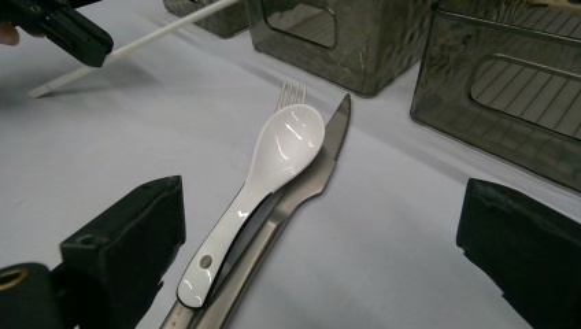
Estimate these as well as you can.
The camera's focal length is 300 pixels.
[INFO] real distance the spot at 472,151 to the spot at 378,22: 0.102 m
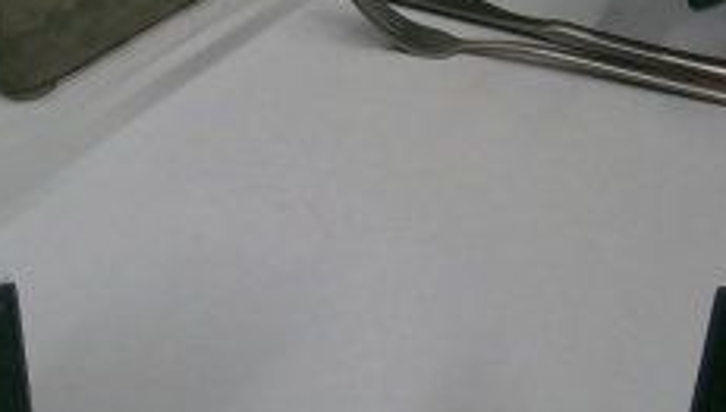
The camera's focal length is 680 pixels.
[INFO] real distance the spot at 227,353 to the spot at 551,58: 0.192 m
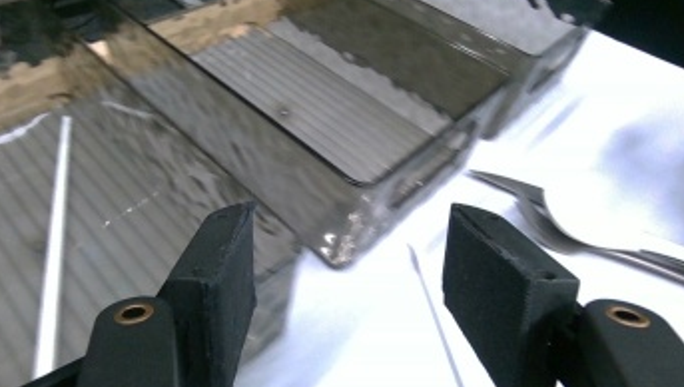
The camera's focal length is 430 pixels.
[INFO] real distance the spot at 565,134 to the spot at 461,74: 0.119 m
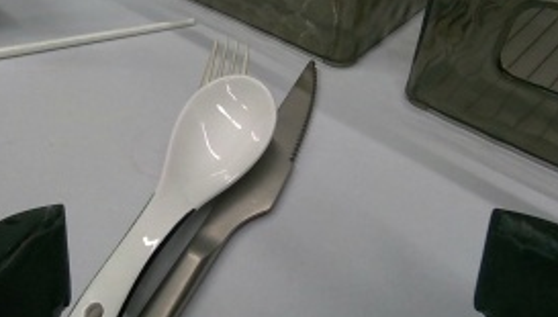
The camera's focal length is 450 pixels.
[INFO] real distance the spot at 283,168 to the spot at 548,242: 0.123 m
